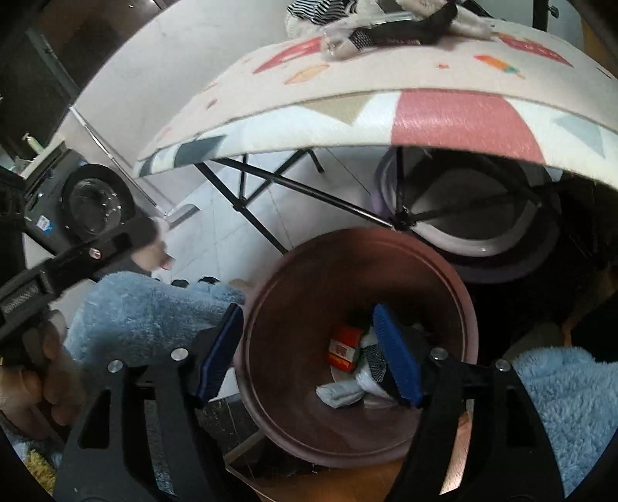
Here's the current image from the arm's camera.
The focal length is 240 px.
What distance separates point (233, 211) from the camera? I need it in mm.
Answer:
That's 990mm.
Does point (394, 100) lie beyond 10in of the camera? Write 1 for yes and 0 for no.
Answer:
0
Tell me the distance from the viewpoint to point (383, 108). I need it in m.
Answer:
I'd say 0.117m.
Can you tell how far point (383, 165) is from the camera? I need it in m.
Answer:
Point (383, 165) sits about 0.511m away.
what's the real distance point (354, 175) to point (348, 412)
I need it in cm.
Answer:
roughly 72.4cm
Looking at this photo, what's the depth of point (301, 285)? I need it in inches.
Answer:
Point (301, 285) sits about 12.5in away.
